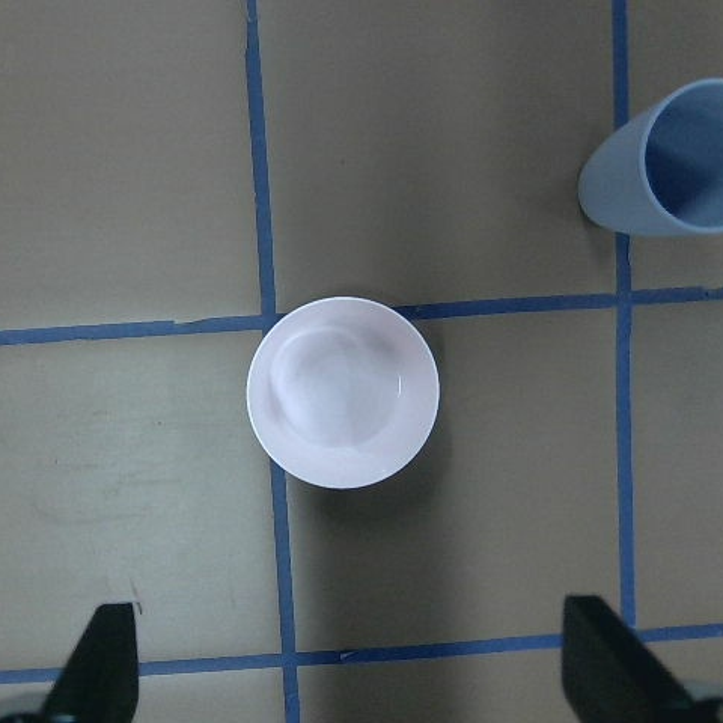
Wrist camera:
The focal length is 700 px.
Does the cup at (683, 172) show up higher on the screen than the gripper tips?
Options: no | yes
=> yes
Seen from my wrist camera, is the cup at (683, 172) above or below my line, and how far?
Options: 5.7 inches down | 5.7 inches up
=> 5.7 inches up
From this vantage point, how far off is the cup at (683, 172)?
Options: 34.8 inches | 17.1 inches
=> 17.1 inches
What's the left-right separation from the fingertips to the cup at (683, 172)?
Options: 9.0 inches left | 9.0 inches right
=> 9.0 inches right
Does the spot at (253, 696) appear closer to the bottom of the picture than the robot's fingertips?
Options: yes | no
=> yes
